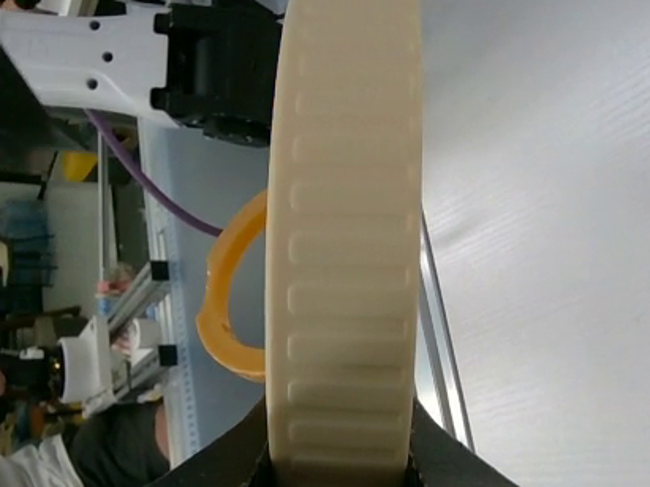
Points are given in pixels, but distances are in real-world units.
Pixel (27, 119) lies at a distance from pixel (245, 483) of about 9.0 cm.
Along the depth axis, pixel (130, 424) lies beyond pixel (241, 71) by 58.6 cm.
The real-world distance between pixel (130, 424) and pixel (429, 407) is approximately 97.2 cm.
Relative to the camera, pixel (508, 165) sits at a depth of 36.1 cm.
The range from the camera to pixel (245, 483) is 8.1 cm.
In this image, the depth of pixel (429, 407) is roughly 11.2 cm.
